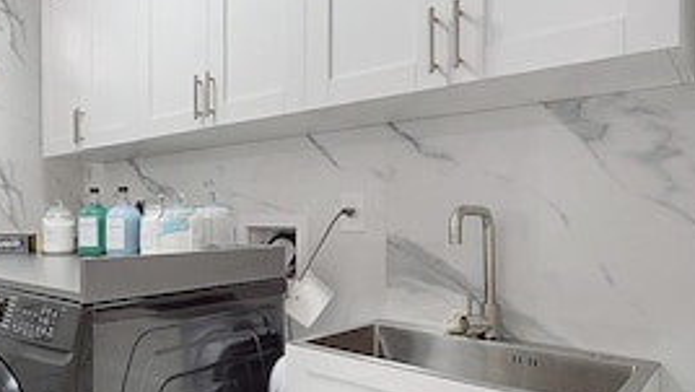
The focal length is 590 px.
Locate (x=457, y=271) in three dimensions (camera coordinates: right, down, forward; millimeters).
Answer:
(259, 205, 1731)

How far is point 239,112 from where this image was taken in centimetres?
171

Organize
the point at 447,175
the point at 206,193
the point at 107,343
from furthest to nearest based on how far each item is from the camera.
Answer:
the point at 206,193 > the point at 447,175 > the point at 107,343

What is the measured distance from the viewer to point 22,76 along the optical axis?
7.73 feet

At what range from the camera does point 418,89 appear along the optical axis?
1.43 m

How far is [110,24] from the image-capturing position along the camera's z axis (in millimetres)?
2026

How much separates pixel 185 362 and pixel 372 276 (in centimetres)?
69

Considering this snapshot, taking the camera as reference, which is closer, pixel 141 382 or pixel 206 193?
pixel 141 382

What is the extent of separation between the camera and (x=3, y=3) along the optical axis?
228 centimetres

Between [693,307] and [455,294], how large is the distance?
1.59 feet

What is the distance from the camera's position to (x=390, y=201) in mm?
1836

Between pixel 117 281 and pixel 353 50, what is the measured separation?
0.80m

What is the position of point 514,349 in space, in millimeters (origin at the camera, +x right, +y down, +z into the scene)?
(357, 365, 1556)

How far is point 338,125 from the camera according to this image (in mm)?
1880

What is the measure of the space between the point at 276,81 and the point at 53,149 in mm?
1210

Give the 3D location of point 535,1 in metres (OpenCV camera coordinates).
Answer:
(0.33, -0.37, 1.30)

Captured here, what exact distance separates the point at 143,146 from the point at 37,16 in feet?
3.08

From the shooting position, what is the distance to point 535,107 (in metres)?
1.66

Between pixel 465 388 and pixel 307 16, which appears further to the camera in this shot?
pixel 307 16

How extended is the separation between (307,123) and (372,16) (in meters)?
0.43

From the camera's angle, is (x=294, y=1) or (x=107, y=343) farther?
(x=294, y=1)

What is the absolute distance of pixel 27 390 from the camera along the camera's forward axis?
1.10 meters

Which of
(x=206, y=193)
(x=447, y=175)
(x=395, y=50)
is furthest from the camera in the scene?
(x=206, y=193)
